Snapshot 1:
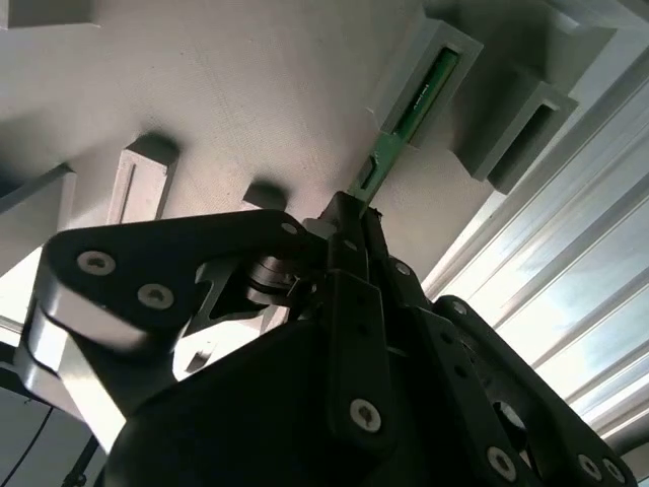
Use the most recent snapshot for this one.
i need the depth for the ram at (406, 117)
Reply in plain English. 13.3 cm or so.
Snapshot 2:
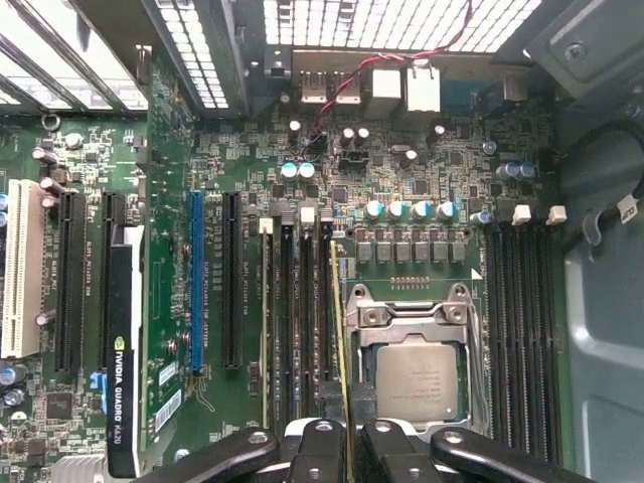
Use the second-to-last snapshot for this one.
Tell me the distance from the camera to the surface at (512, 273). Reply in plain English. Close to 19.1 cm.
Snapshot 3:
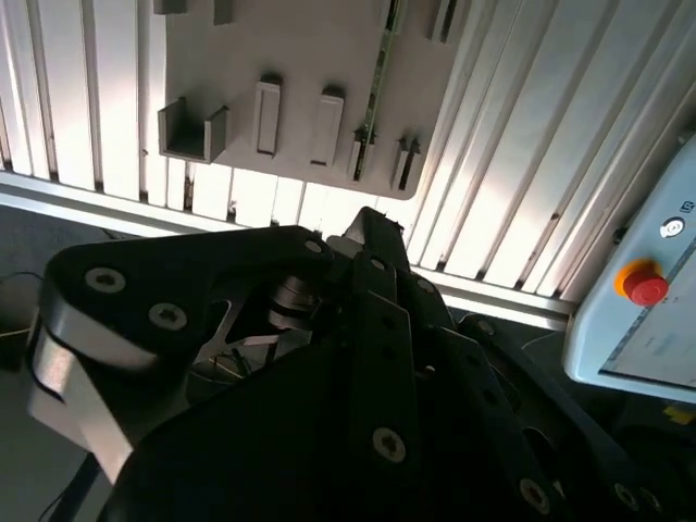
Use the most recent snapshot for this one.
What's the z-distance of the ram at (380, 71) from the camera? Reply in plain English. Its depth is about 31.2 cm.
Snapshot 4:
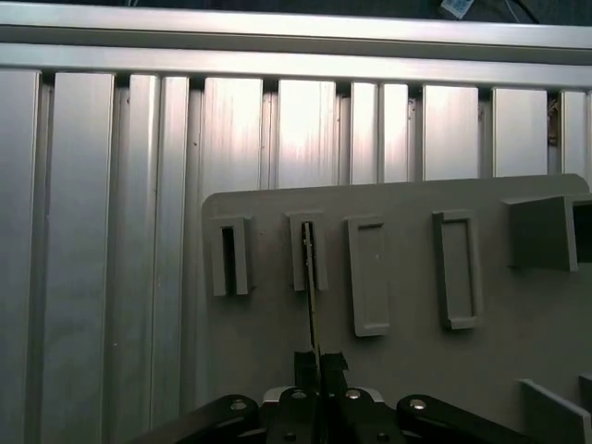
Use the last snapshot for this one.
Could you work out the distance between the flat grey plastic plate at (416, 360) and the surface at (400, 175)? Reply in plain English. About 9.8 cm apart.
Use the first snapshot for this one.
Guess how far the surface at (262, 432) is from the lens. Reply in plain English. It's 6.3 cm away.
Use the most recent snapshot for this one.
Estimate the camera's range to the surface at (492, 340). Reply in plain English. Close to 19.0 cm.
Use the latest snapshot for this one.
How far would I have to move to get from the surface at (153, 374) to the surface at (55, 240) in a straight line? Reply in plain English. My estimate is 8.7 cm.
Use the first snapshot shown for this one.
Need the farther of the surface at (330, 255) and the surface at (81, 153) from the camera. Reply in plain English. The surface at (81, 153) is further away.
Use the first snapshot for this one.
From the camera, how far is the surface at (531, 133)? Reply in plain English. It's 13.0 cm away.
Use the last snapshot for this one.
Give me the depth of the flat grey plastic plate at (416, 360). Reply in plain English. About 18.8 cm from the camera.
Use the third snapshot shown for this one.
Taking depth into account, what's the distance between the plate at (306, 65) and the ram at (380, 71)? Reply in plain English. Around 5.4 cm.
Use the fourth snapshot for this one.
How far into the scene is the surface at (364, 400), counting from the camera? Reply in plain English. Roughly 11.0 cm from the viewpoint.
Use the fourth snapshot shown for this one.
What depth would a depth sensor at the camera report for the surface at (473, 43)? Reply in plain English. 20.3 cm from the camera.
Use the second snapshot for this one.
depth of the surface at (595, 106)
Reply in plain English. 19.1 cm from the camera.
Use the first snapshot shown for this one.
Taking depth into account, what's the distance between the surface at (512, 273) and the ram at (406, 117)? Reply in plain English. Approximately 10.2 cm.
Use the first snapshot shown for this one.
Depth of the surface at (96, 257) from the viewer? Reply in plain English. Roughly 7.6 cm from the viewpoint.
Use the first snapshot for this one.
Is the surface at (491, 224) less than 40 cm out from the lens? yes
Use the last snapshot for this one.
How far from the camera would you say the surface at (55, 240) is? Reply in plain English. Close to 19.2 cm.
